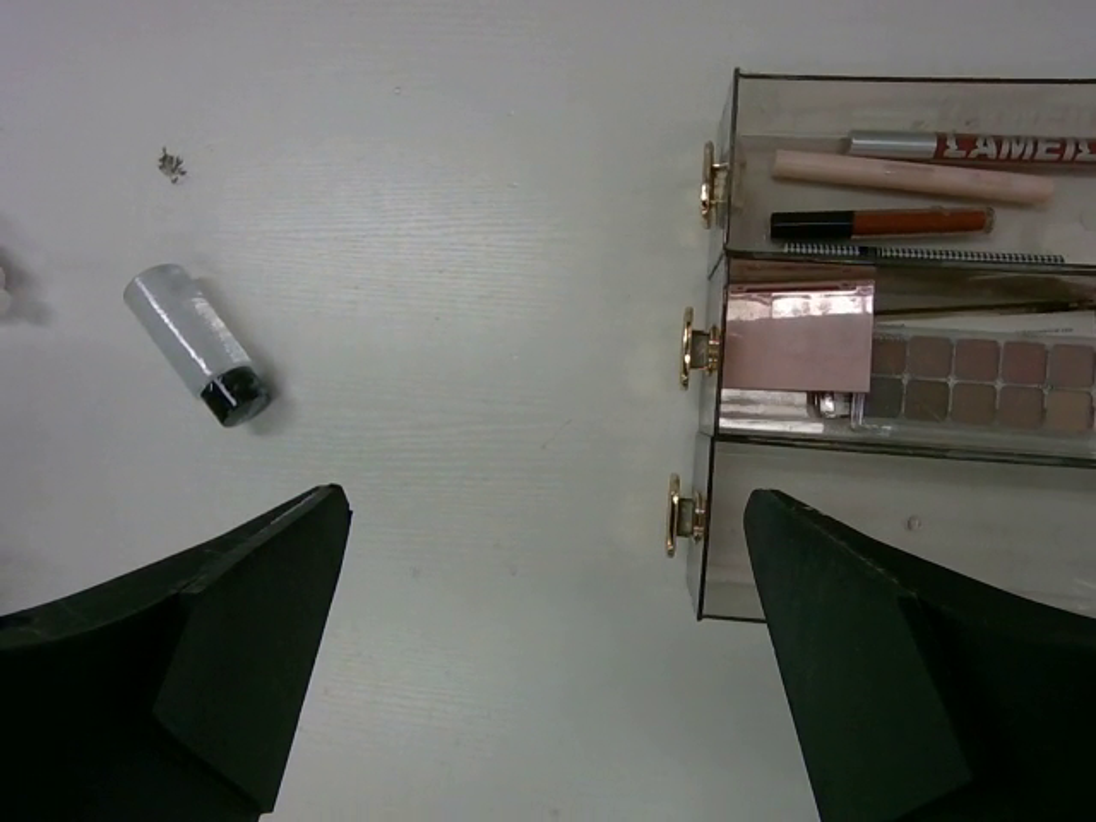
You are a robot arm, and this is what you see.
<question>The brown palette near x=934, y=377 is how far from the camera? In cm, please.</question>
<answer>Maybe 31.4 centimetres.</answer>
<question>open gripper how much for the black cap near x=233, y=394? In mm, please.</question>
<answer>29 millimetres or so.</answer>
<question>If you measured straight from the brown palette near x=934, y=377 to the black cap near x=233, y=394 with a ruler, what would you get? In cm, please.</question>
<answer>~34.7 centimetres</answer>
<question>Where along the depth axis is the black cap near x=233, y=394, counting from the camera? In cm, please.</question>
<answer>The camera is 35.1 centimetres from the black cap near x=233, y=394.</answer>
